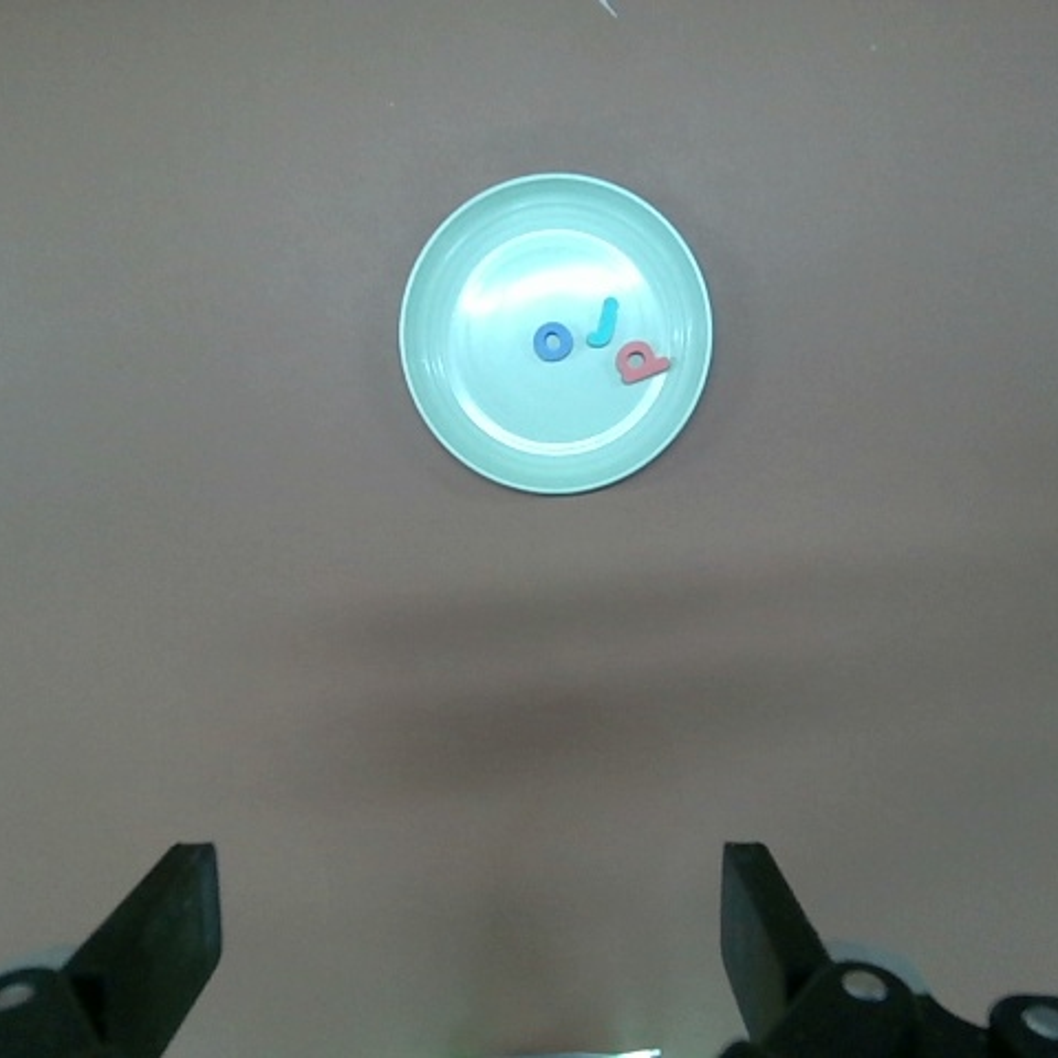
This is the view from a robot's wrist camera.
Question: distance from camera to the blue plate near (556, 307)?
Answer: about 55.5 centimeters

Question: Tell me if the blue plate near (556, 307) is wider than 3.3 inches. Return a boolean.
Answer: true

